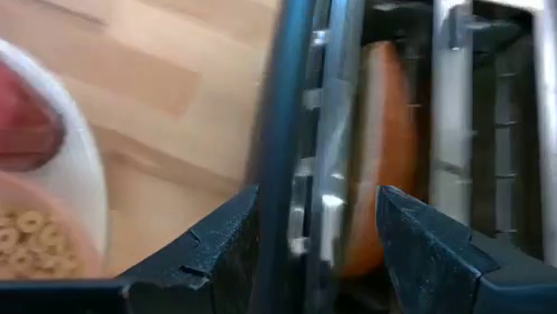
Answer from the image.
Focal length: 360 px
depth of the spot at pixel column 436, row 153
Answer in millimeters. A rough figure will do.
138 mm
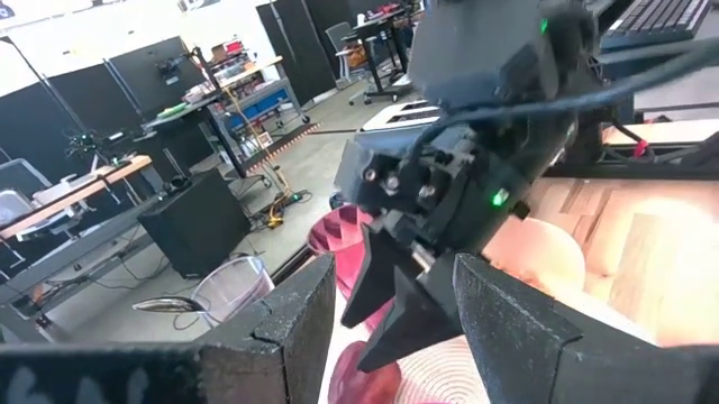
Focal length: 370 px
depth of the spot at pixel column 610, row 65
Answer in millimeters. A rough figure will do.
802 mm
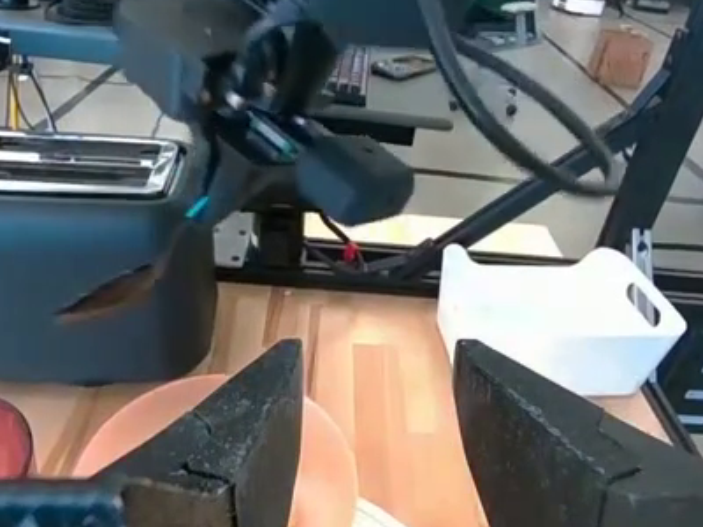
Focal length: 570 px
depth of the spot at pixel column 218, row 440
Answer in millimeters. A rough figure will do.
65 mm
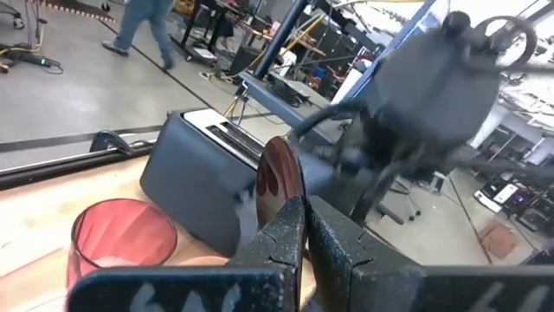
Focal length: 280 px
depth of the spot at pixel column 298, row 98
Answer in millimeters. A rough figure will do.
1131 mm
